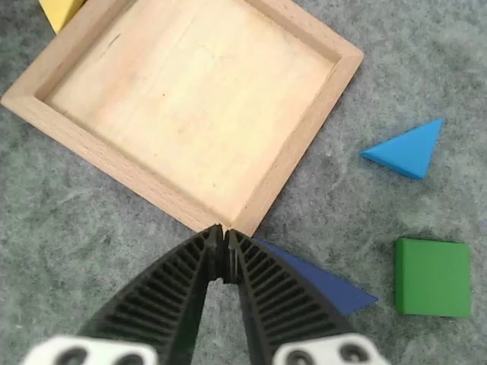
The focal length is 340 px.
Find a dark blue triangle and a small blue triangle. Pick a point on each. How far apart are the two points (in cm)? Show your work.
Dark blue triangle: pixel (328, 285), depth ≈ 15.6 cm
Small blue triangle: pixel (407, 149), depth ≈ 16.9 cm
Difference across the image ≈ 7.6 cm
Depth difference = 16.9 - 15.6 = 1.3 cm
Distance = sqrt(difference across the image^2 + depth difference^2) = sqrt(7.6^2 + 1.3^2) = 7.7 cm
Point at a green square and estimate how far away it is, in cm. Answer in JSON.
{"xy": [432, 275], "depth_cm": 16.3}
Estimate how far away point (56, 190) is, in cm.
15.0
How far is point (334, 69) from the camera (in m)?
0.175
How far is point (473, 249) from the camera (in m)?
0.176
